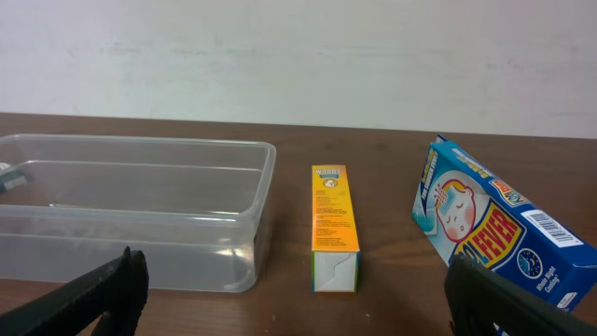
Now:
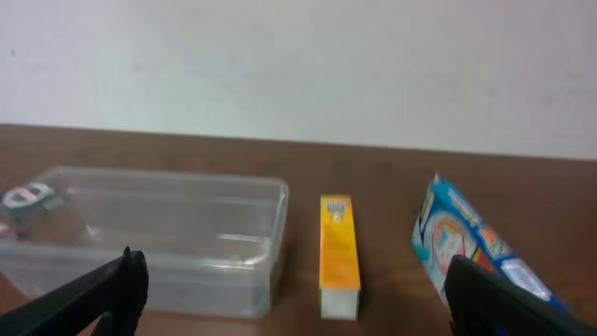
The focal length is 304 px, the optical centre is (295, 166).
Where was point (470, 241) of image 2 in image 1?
[482, 194]
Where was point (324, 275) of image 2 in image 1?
[317, 240]
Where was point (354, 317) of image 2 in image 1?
[352, 289]
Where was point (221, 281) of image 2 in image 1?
[197, 242]
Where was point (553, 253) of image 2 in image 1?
[565, 222]
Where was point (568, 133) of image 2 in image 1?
[567, 110]
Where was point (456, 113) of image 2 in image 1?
[452, 89]
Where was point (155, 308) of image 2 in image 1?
hidden
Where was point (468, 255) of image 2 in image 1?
[480, 213]
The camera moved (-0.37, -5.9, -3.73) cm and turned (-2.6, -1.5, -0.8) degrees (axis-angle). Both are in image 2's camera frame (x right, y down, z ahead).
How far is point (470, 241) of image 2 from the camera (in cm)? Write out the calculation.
In image 1: (482, 194)
Lens distortion: small
With the camera's turn undone = (482, 194) rotated by (2.6, 1.5, 0.8) degrees = (492, 183)
Shift in y = 183 - 241 = -58 px
Pixels from centre = 183 - 166 = 17 px
Depth = (focal length * move down - pixels from centre * move ahead) / shift = (304 * (-5.9) - 17 * (-3.73)) / (-58) = (-1793.6 - (-63.41)) / (-58) = -1730.19 / (-58) = 29.8 cm
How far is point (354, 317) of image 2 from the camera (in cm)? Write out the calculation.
In image 1: (352, 289)
Lens distortion: small
With the camera's turn undone = (352, 289) rotated by (2.6, 1.5, 0.8) degrees = (358, 275)
Shift in y = 275 - 317 = -42 px
Pixels from centre = 275 - 166 = 109 px
Depth = (focal length * move down - pixels from centre * move ahead) / shift = (304 * (-5.9) - 109 * (-3.73)) / (-42) = (-1793.6 - (-406.57)) / (-42) = -1387.03 / (-42) = 33.0 cm
